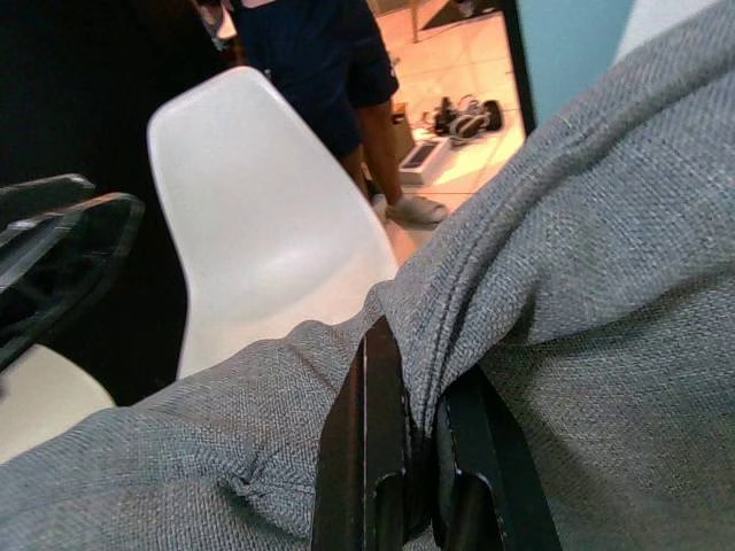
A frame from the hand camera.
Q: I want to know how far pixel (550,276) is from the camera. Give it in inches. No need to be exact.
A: About 3 inches from the camera.
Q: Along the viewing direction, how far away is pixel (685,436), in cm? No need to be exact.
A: 9 centimetres or so.
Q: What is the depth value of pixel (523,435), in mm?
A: 74 millimetres or so.
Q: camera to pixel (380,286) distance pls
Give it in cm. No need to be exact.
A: Estimated at 13 centimetres.
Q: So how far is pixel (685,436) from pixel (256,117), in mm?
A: Roughly 806 millimetres in a straight line.
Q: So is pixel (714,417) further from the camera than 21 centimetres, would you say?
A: No
